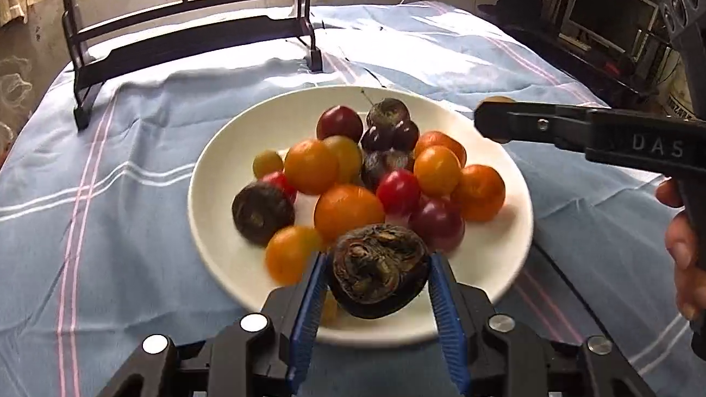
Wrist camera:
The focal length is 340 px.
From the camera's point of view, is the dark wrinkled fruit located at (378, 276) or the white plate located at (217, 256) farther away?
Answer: white plate
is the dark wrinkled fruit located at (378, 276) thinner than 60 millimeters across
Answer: yes
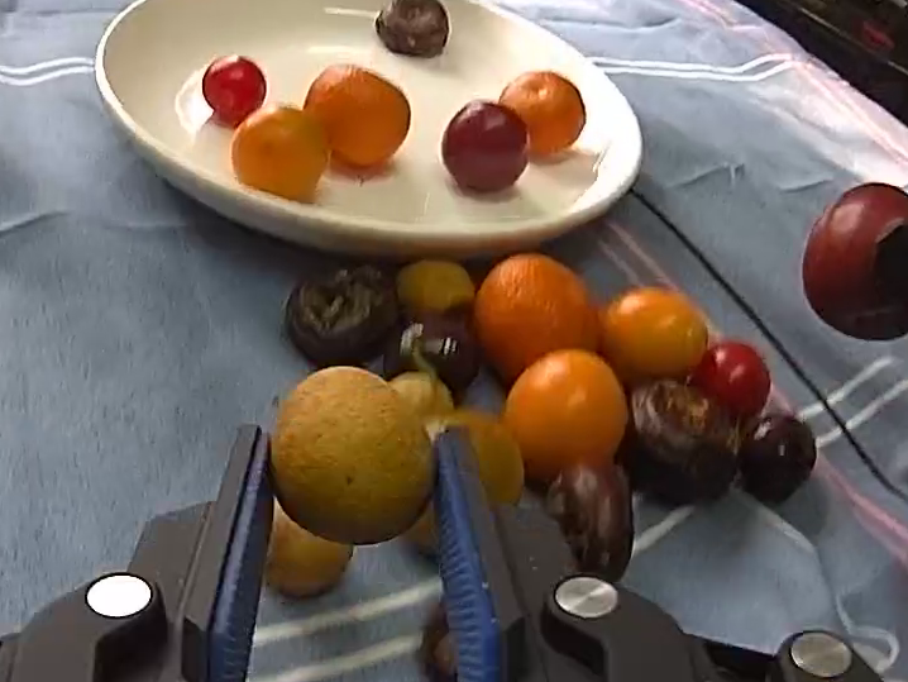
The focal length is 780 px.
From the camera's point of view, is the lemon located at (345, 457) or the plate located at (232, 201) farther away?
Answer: plate
